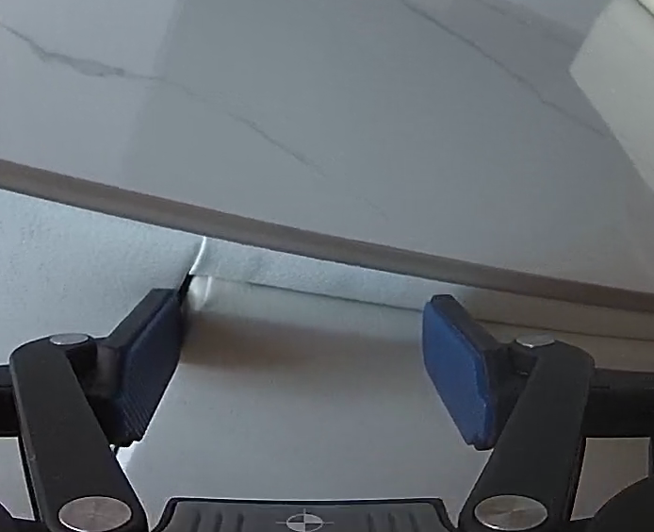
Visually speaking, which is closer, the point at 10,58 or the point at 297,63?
the point at 10,58

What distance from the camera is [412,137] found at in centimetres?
20.2

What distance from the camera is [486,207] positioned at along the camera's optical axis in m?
0.191

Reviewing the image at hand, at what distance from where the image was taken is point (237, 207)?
148 millimetres

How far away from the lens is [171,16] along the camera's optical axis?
0.637ft

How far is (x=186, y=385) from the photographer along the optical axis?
0.549 ft

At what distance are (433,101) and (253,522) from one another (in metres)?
0.183

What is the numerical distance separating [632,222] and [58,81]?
0.611ft

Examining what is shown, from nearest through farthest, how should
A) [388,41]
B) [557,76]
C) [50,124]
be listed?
[50,124]
[388,41]
[557,76]

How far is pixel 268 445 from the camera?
181mm

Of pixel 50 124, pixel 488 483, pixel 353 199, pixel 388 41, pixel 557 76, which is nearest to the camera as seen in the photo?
pixel 488 483

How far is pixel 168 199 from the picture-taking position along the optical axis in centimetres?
14.1

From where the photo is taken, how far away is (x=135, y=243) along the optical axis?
14.5 centimetres

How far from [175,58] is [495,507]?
149 mm

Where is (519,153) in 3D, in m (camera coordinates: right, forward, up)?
(0.064, 0.226, 0.036)

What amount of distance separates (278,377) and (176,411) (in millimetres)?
27

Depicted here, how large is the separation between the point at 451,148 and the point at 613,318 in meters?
0.071

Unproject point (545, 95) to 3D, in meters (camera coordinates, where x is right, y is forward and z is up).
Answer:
(0.091, 0.278, 0.068)

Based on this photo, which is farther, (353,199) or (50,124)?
(353,199)

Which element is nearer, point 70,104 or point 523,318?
point 70,104

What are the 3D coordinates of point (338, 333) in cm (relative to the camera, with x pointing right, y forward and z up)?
(0.3, 16.9, -1.6)

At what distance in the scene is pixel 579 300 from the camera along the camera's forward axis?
0.187 m

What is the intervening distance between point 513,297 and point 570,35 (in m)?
0.249
